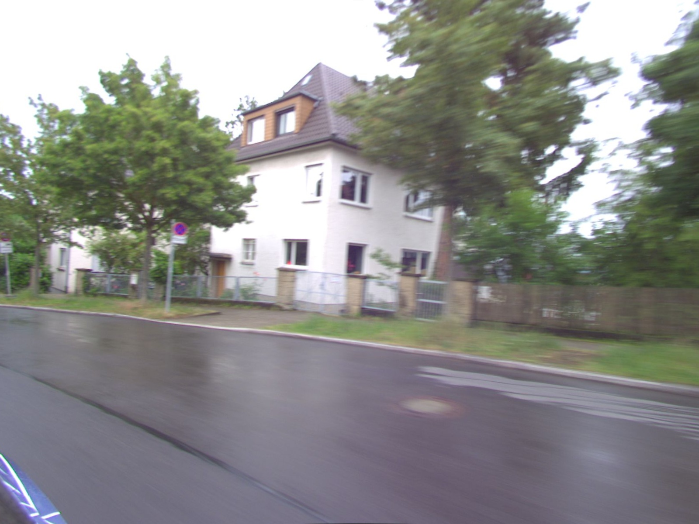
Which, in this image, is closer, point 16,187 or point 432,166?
point 432,166

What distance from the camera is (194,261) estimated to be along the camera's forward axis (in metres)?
25.9

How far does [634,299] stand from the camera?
9.47 metres

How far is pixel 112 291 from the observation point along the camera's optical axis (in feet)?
77.1

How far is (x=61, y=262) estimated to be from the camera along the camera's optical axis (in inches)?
1086

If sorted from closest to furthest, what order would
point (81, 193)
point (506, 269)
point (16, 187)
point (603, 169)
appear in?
point (603, 169), point (506, 269), point (81, 193), point (16, 187)

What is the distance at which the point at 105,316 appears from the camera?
1450cm

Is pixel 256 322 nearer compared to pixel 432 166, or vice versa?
pixel 432 166

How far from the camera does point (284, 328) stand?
11293mm

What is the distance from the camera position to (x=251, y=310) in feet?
56.0

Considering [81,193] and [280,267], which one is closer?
[81,193]

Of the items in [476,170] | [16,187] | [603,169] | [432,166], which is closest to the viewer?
[432,166]

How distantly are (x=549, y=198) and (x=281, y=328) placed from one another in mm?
7692

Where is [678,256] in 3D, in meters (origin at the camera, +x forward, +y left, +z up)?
(10.01, -7.70, 0.13)

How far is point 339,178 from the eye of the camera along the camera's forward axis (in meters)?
17.6

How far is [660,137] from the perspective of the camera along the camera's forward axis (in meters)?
6.54

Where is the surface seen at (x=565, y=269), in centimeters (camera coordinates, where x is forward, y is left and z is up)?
(1395, -699, -24)

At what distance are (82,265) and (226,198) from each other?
15.7m

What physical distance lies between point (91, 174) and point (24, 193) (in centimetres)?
735

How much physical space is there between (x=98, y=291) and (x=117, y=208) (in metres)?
6.73

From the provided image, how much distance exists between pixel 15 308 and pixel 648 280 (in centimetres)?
2151

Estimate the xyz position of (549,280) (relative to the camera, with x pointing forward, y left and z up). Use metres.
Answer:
(11.92, -5.54, -0.51)

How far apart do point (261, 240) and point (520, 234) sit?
12578mm
